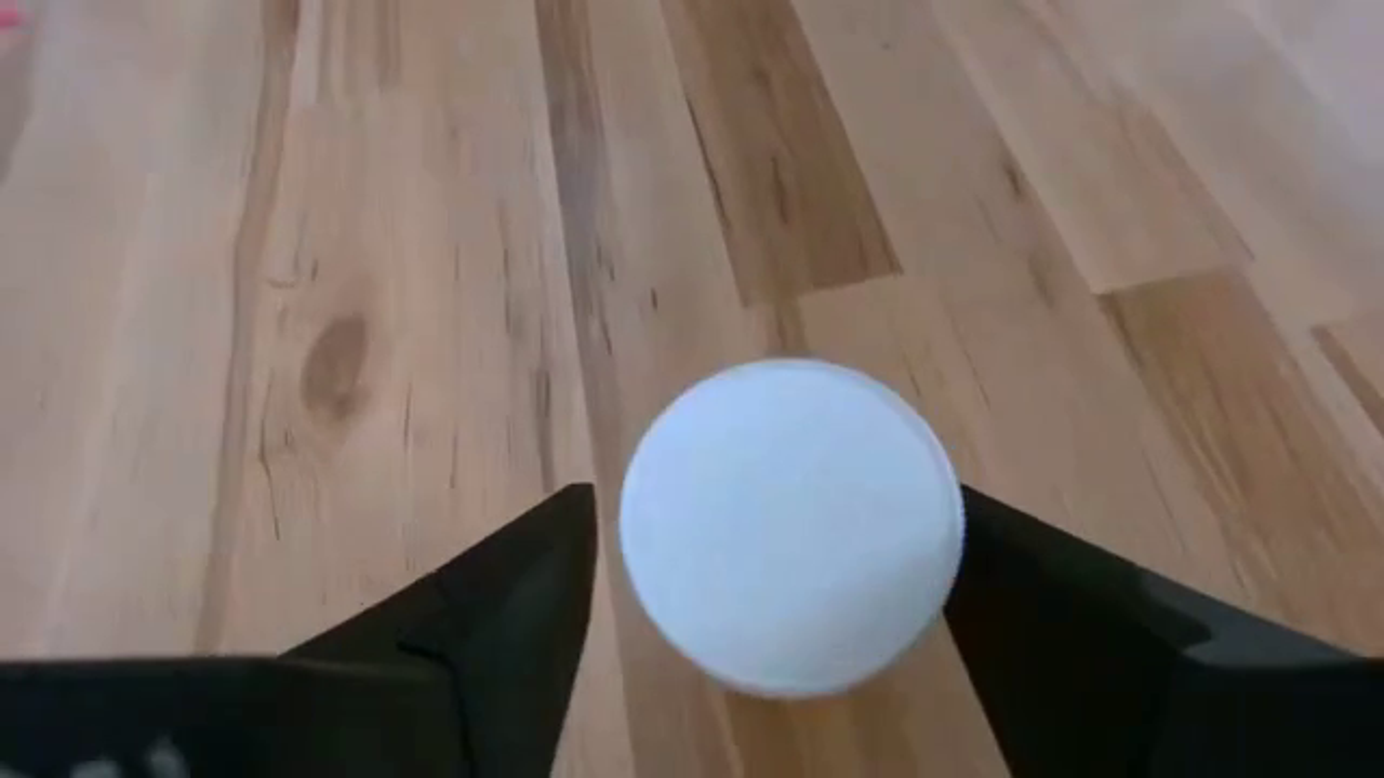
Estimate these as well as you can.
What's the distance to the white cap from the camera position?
About 9.1 cm.
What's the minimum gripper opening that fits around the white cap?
About 4.4 cm.
